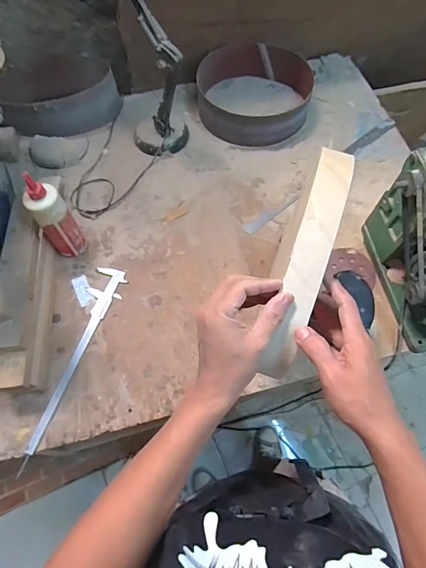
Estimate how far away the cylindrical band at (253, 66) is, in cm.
96.5
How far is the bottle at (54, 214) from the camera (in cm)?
74.8
